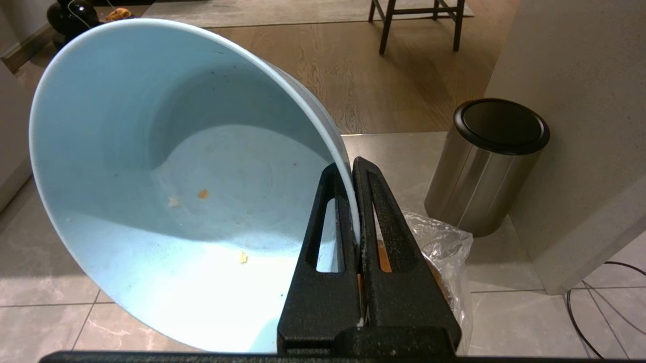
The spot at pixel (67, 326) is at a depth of 75 cm.
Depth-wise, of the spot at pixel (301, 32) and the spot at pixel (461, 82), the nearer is the spot at pixel (461, 82).
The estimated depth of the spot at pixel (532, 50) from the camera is 81 cm.
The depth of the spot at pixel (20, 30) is 170 cm.
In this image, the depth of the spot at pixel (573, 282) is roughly 73 cm.
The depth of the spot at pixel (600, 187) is 62 cm.
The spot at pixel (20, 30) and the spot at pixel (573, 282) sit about 258 cm from each other.
